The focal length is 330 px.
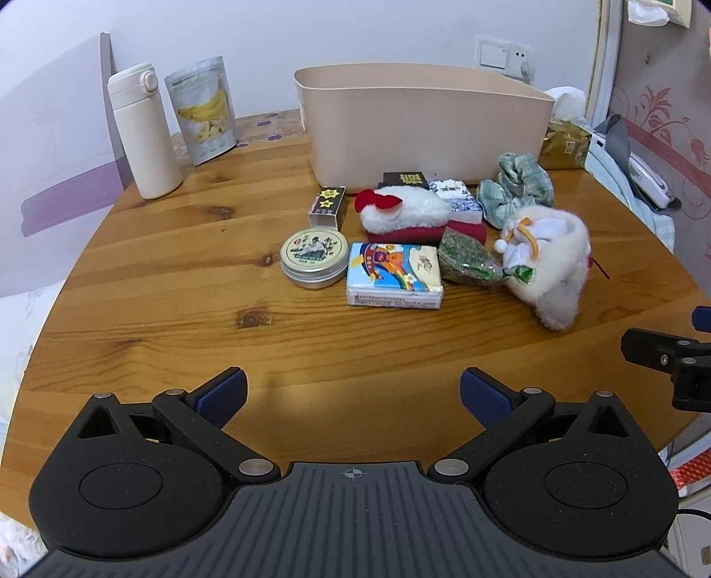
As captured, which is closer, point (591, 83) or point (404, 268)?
point (404, 268)

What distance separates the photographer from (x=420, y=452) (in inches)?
6.25

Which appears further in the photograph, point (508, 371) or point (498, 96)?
point (498, 96)

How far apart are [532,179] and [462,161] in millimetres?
79

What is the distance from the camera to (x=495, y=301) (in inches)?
9.12

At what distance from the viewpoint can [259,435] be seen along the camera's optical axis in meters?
0.168

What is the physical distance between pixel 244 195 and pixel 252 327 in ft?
0.637

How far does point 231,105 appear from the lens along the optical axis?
45.6 centimetres

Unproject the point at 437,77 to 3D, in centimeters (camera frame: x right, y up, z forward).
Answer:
(12.7, 32.1, 41.4)

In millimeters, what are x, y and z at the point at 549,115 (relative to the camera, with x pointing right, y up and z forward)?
(221, 198, 288)

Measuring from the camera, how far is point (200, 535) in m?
0.039

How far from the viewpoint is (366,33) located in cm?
52.2

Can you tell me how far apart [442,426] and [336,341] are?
86mm

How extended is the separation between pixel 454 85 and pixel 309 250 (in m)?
0.386

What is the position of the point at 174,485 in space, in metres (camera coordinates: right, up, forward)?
(-0.035, -0.038, 0.050)

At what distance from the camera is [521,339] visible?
0.207m

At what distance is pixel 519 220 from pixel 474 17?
0.602 meters

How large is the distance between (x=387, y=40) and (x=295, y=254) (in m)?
0.579

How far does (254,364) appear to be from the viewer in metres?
0.201

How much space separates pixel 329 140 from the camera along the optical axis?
0.285 metres

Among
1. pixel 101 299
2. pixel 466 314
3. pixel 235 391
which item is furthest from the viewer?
pixel 101 299

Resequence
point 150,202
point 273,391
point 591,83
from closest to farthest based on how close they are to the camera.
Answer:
1. point 273,391
2. point 150,202
3. point 591,83

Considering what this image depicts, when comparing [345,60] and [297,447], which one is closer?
[297,447]
